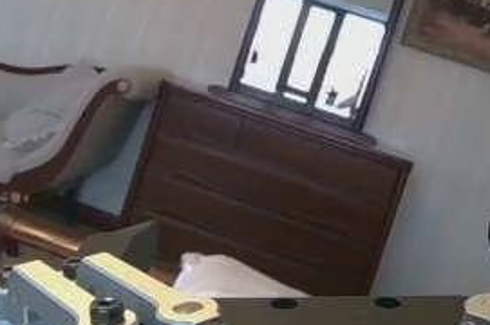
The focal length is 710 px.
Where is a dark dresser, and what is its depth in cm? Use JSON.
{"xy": [273, 190], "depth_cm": 307.9}
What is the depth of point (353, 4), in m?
3.503
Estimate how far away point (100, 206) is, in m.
3.485
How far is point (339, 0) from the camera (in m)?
3.509
